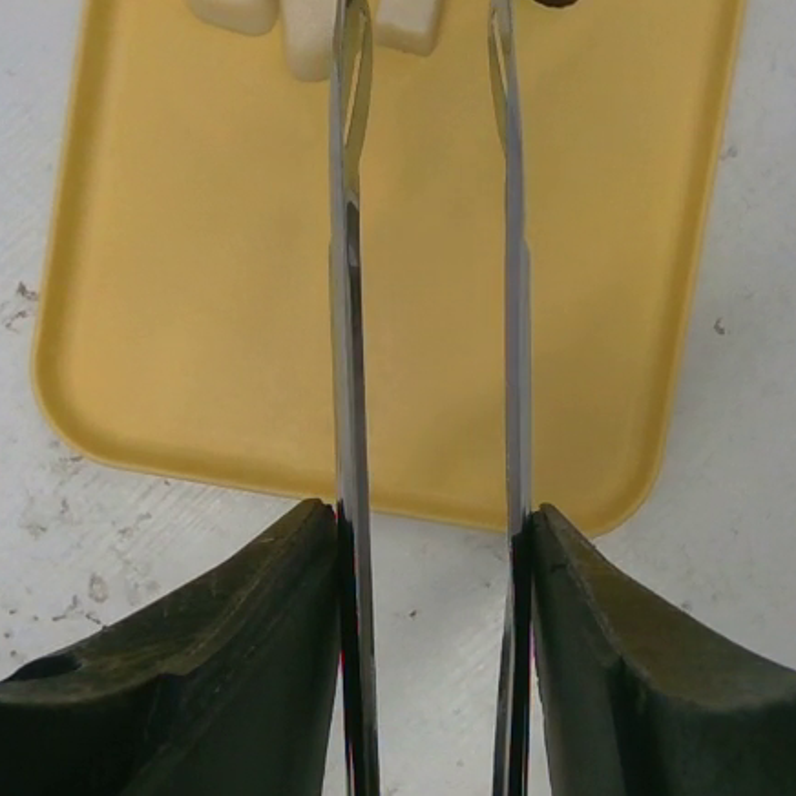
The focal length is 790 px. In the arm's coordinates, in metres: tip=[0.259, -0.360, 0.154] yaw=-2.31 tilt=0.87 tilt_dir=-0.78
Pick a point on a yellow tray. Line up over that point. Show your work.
Yellow tray: pixel (185, 356)
Where the gripper would land: (430, 467)
Error right in the picture: about -0.088 m
Error up in the picture: about 0.039 m
Picture right, in the arm's axes = (cos(yaw), sin(yaw)) = (cos(-2.31), sin(-2.31)) = (-0.674, -0.739)
Picture up, in the arm's axes = (-sin(yaw), cos(yaw)) = (0.739, -0.674)
Move = error right * picture right + error up * picture up = -0.088 * (-0.674, -0.739) + 0.039 * (0.739, -0.674) = (0.088, 0.039) m
Goal = tip + move = (0.259, -0.360) + (0.088, 0.039) = (0.347, -0.321) m
Distance to move = sqrt(0.088^2 + 0.039^2) = 0.096 m
Already lined up (within 0.02 m)? 0.096 >= 0.02, so no
